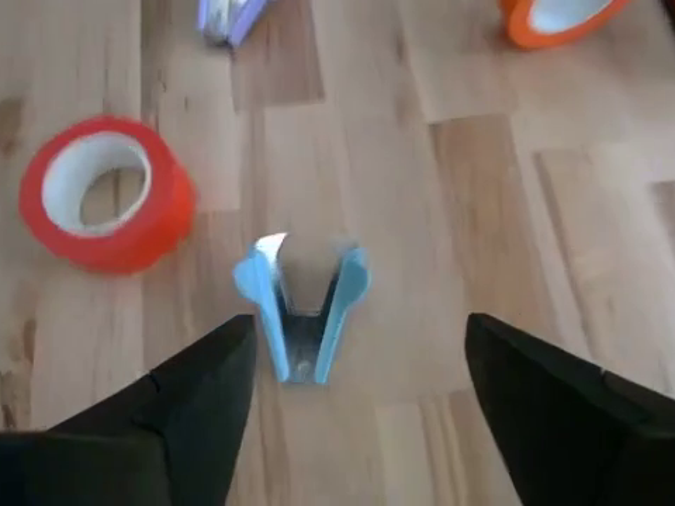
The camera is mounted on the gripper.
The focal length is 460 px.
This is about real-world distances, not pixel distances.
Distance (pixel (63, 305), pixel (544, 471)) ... 188 millimeters.
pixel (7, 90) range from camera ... 219 millimeters.
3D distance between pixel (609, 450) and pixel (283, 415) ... 135 millimeters.
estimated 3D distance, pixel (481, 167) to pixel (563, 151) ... 39 millimeters.
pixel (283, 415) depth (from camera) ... 177 millimeters.
